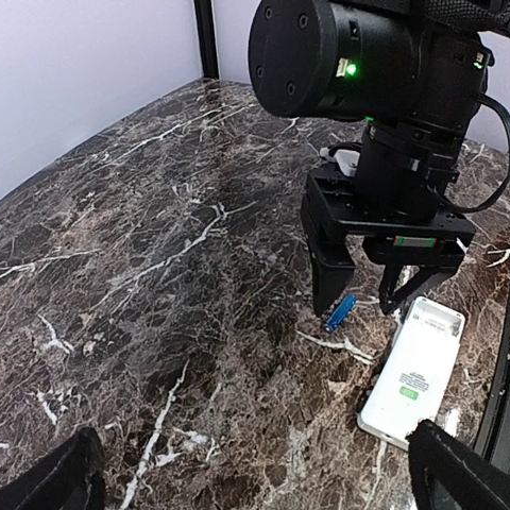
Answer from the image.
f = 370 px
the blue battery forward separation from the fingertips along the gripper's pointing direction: 20.0 cm
